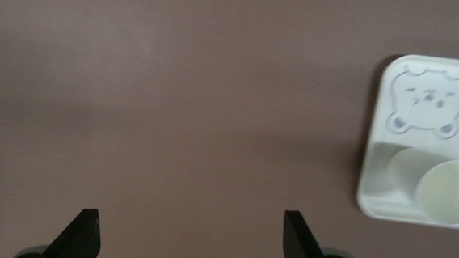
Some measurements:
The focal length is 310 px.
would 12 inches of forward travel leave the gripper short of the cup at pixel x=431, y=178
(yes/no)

no

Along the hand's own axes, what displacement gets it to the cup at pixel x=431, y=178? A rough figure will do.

The gripper should go 10 inches to the right, 1 inch down and 7 inches forward.

